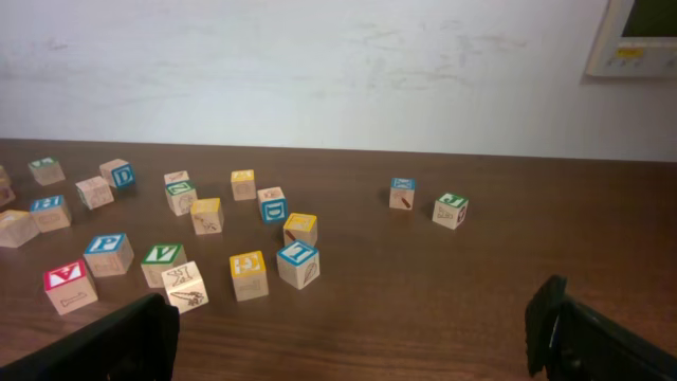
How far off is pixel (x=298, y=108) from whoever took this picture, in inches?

Around 24.1 in.

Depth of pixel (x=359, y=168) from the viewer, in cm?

It's about 56.3 cm away.

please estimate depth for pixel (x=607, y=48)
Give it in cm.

Its depth is about 50.5 cm.

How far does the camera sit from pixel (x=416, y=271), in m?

0.351 m or so.

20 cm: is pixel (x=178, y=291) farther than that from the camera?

Yes.

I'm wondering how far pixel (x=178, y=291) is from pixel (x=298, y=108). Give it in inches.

Just about 15.7 in.

